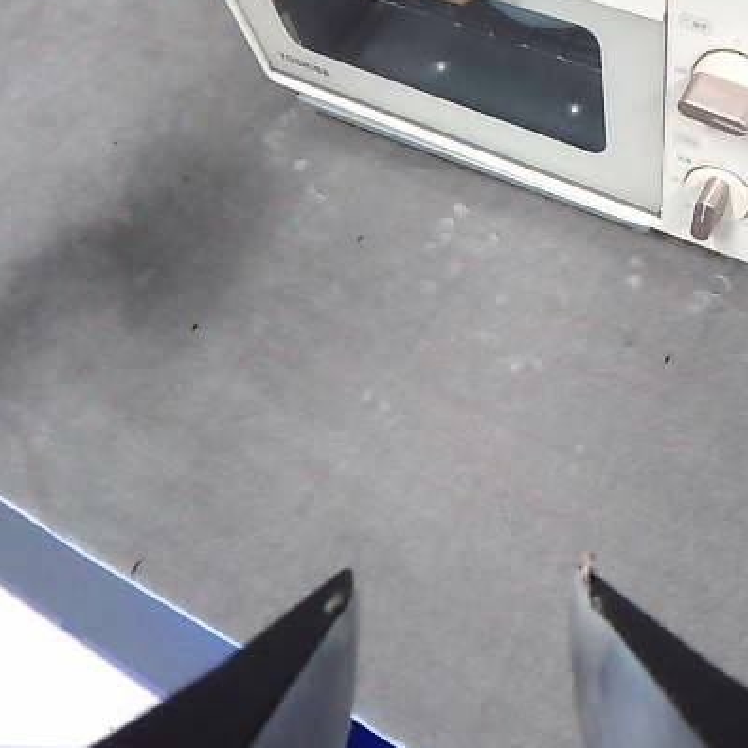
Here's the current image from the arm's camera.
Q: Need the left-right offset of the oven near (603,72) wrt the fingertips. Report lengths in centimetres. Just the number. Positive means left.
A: -6.7
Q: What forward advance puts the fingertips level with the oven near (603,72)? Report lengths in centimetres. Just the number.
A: 32.9
